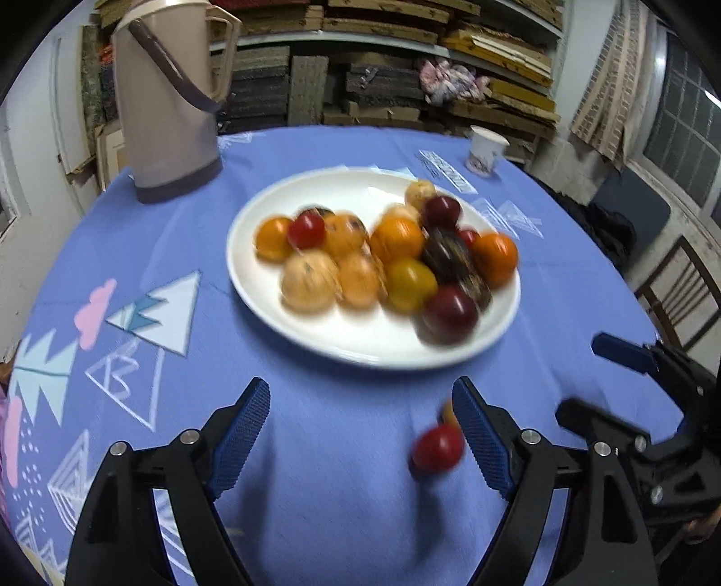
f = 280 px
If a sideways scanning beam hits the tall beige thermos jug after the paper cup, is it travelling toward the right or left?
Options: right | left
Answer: left
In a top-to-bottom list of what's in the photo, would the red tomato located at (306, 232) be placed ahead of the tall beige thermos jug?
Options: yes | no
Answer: no
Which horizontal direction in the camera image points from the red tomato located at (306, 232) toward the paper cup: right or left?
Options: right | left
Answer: right
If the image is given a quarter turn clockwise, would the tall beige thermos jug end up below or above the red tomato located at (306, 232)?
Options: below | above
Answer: above
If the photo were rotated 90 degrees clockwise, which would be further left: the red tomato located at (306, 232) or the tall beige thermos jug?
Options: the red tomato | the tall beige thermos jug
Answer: the red tomato
